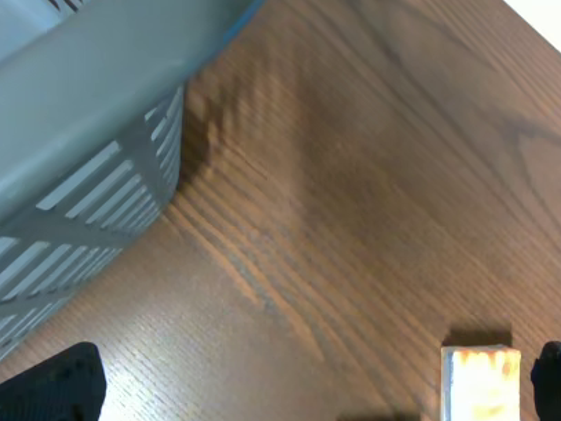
**Question:** Tell me how far it is between the small orange box at pixel (483, 402) and the grey slatted basket at pixel (22, 126). Answer in cm. Reply in plain English.
**Answer:** Just about 33 cm.

**Question:** Compared with the small orange box at pixel (483, 402), is the grey slatted basket at pixel (22, 126) closer to the camera? (yes/no)
**Answer:** Yes

**Question:** What's the 3D distance point (153, 49) to point (127, 145)? Answer in cm. Reply in plain English.
**Answer:** ~5 cm

**Question:** What depth does the camera see point (127, 145) at? Answer in cm. Reply in plain English.
**Answer:** Roughly 14 cm from the viewpoint.

**Question:** what is distance of point (229, 62) to the camera
Answer in cm. Reply in plain English.
**Answer:** Roughly 36 cm from the viewpoint.

**Question:** If you stretched a string from point (212, 196) straight to point (521, 258), how long would it be? Answer in cm. Reply in plain English.
**Answer:** The distance is about 26 cm.

**Question:** Depth of point (212, 196) from the viewer? Answer in cm. Reply in plain English.
**Answer:** The camera is 34 cm from point (212, 196).

**Question:** Depth estimate for point (212, 156), please. Answer in cm. Reply in plain English.
**Answer:** Roughly 35 cm.

